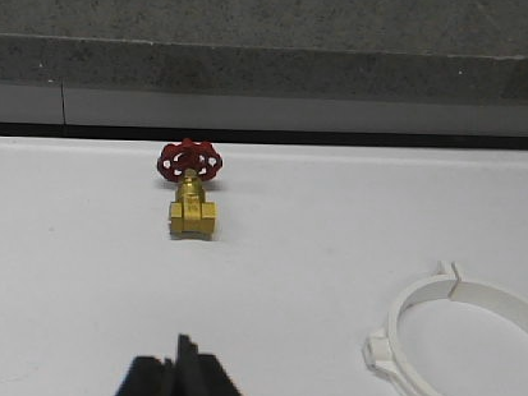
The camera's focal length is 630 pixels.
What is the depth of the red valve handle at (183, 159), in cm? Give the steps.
True size: about 5.1 cm
Edges: (157, 161), (221, 158)
Size in the image = sqrt((221 - 157)^2 + (161 - 158)^2) = 64 px
Distance = focal length * true size / size in the image = 630 * 5.1 / 64 = 50.2 cm
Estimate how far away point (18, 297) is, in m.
0.431
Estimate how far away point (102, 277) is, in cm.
44.8
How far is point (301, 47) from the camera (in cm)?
49.5
